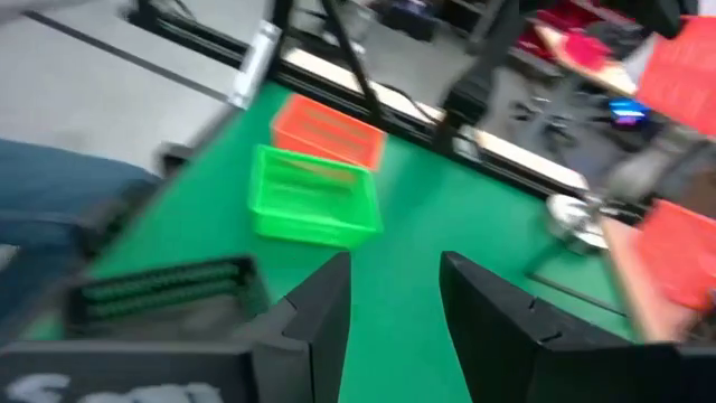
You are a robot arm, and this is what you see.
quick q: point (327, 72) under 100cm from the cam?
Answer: Yes
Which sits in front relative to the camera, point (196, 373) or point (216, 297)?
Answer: point (196, 373)
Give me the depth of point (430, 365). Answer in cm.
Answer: 40.0
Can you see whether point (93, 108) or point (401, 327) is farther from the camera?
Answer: point (93, 108)
